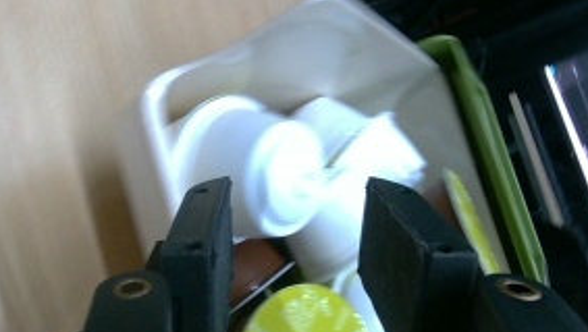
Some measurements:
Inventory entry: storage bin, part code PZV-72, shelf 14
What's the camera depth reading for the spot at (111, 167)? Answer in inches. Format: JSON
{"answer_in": 7.3}
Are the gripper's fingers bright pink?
No, the gripper's fingers are black.
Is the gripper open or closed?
The gripper is open.
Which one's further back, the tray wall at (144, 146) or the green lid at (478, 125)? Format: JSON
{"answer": "green lid"}
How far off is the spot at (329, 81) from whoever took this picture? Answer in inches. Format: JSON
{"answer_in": 7.6}
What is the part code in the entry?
PZV-72
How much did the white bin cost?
Can't tell from the photo.
